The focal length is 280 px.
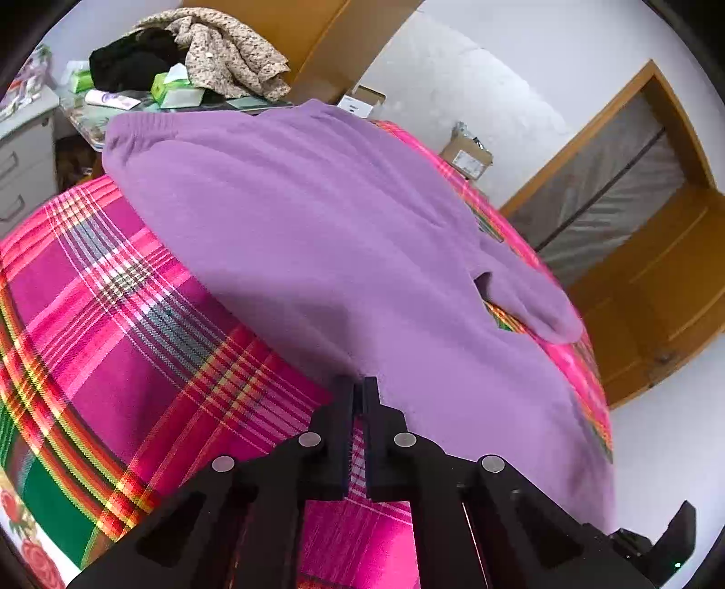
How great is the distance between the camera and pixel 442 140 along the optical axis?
3.648 feet

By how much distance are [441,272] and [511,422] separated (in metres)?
0.126

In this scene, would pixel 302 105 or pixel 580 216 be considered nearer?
pixel 302 105

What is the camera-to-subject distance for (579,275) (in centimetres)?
149.2

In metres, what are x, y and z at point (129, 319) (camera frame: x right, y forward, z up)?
(-0.099, 0.089, -0.003)

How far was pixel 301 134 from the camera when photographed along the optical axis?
226mm

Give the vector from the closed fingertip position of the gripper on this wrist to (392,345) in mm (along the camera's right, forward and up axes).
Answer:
(17, 22, 17)

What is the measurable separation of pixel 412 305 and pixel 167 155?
0.200 metres

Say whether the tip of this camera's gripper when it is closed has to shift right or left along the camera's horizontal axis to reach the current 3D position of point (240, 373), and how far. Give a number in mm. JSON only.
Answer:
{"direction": "left", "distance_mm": 50}

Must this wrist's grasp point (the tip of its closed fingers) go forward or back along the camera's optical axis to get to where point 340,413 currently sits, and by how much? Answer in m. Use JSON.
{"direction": "back", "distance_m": 0.036}

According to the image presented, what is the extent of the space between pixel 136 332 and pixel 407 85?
143.3 cm

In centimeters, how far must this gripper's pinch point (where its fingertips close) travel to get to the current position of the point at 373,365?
1.4

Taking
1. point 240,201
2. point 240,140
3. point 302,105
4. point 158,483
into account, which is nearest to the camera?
point 158,483

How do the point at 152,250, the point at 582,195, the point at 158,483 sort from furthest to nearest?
the point at 582,195
the point at 152,250
the point at 158,483

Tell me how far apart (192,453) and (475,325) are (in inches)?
7.25

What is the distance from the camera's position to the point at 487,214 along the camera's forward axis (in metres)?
0.492

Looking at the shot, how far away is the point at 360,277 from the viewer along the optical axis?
0.536 feet

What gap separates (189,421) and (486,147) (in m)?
1.434

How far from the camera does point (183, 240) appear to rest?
12.0 cm

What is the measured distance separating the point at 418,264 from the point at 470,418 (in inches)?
4.38

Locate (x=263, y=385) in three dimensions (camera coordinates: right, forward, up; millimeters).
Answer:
(-41, 111, -31)

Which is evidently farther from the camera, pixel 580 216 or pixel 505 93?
pixel 580 216

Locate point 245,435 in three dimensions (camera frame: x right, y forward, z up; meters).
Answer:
(-0.045, 0.095, -0.048)

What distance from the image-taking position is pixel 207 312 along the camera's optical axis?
0.113 m

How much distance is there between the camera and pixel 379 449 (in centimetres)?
7.9

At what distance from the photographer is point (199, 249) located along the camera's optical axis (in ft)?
0.400

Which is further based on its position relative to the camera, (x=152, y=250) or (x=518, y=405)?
(x=518, y=405)
